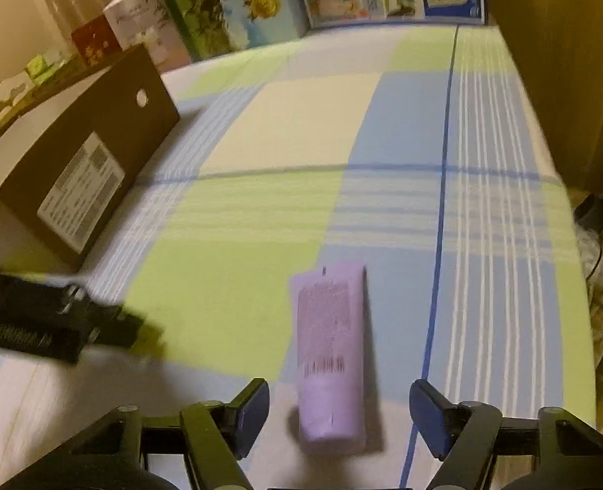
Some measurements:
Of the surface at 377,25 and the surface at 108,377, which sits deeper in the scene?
the surface at 377,25

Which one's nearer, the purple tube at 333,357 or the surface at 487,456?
the surface at 487,456

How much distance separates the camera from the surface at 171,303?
247 mm

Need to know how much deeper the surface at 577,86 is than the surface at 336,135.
200 mm

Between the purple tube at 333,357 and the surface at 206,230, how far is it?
174 mm

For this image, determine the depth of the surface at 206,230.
285 mm

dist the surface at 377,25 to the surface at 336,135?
316 mm

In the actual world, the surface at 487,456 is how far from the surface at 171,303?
227 mm

